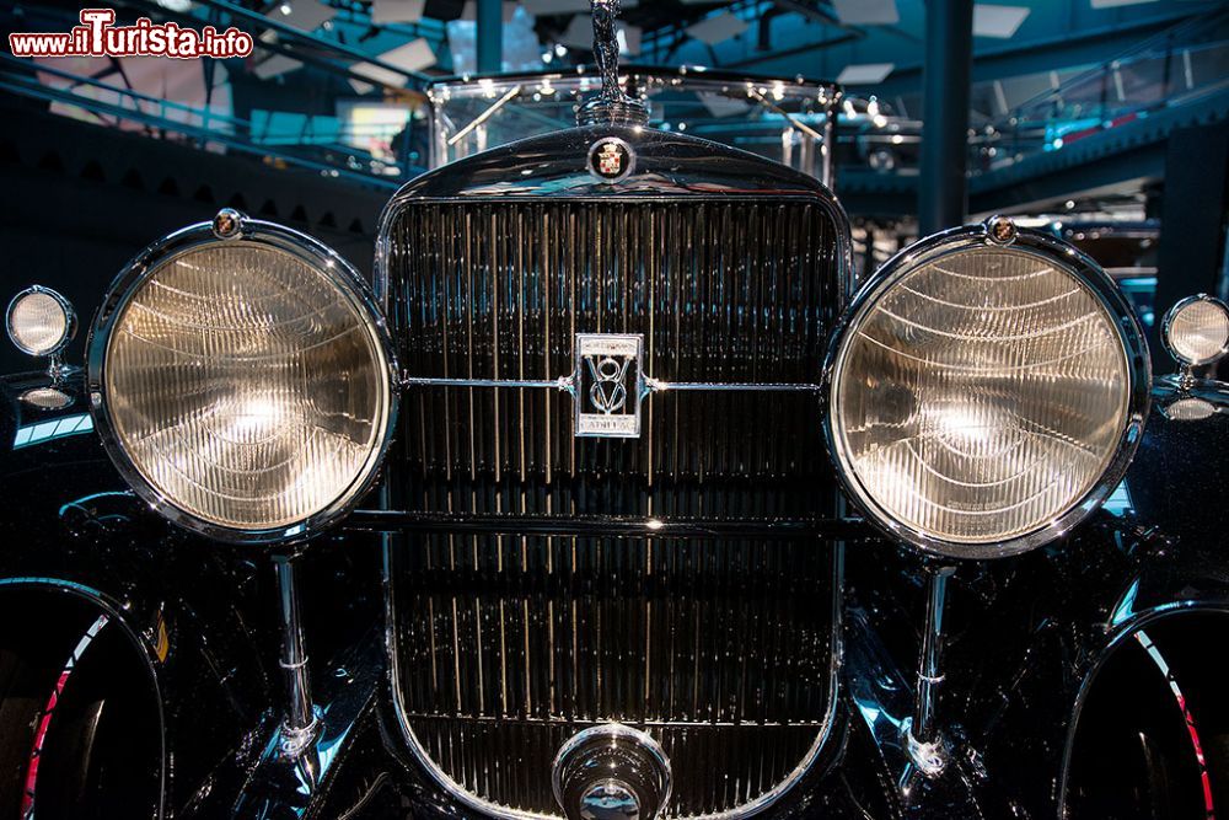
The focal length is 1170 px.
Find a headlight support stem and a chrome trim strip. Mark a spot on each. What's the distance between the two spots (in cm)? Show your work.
Headlight support stem: at (930, 679), depth ~ 120.6 cm
Chrome trim strip: at (644, 387), depth ~ 124.8 cm
Gap across the image ~ 42.1 cm
Depth gap = 124.8 - 120.6 = 4.2 cm
Distance = sqrt(gap across the image**2 + depth gap**2) = sqrt(42.1**2 + 4.2**2) = 42.3 cm
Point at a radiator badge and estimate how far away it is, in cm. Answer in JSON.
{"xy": [607, 385], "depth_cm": 124.5}
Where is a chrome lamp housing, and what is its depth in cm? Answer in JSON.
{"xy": [986, 392], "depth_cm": 116.5}
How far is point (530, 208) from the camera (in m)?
1.261
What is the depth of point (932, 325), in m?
1.160
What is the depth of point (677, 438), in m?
1.292
